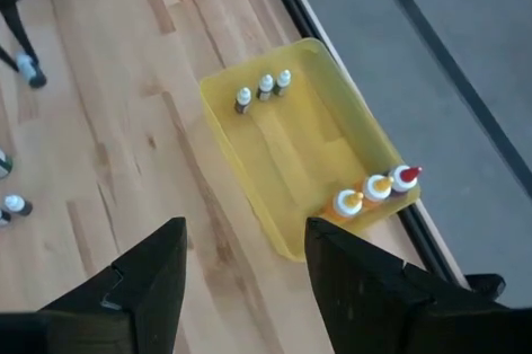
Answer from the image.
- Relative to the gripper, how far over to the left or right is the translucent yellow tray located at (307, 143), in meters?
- 0.113 m right
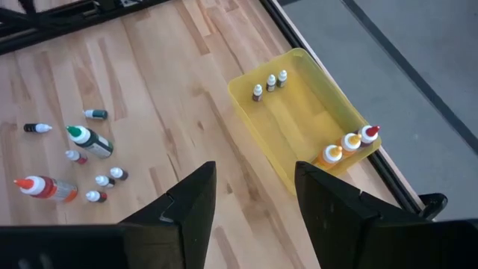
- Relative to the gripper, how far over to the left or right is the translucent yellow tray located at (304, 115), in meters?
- 0.131 m right
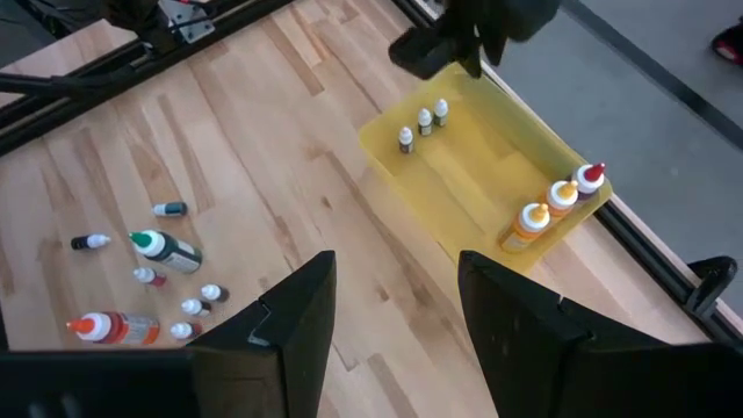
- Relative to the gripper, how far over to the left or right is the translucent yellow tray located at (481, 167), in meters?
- 0.140 m right
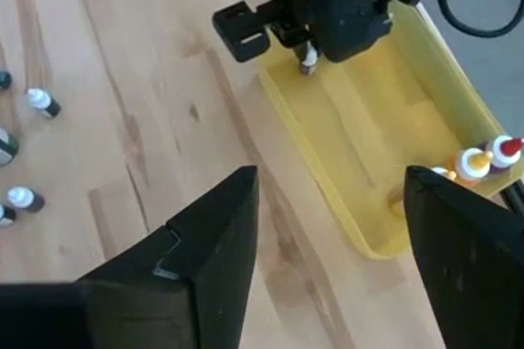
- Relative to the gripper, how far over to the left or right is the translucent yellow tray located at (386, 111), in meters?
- 0.089 m right
